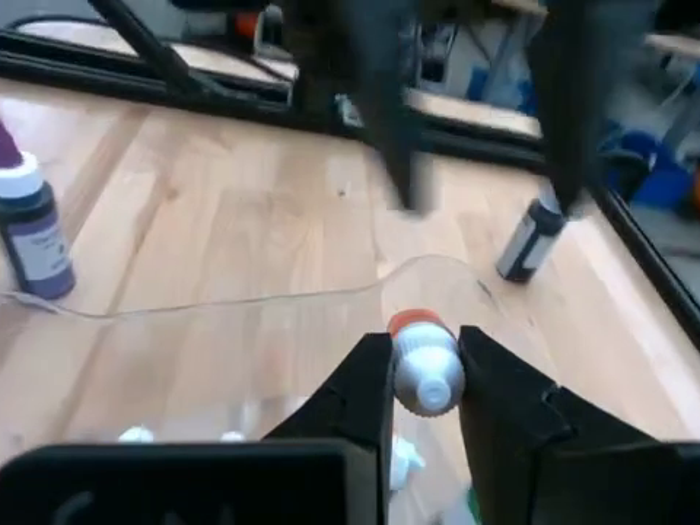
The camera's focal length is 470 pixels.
Between the spot at (35, 218) and the spot at (630, 336), how much farther out is the latter? -> ~5.2 inches
what's the real distance the spot at (451, 223) to the spot at (551, 344) -> ~6.2 inches
Tell me how far into the scene the spot at (551, 344) sits, measured from the camera. -> ~15.0 inches
Depth estimate for the spot at (614, 26), please. -> ~4.5 inches
What is the depth value of the spot at (581, 258)? -> ~18.9 inches
How far from the camera would you say the spot at (48, 171) is? -> ~16.2 inches
Depth reading at the spot at (451, 223)? -> ~18.7 inches
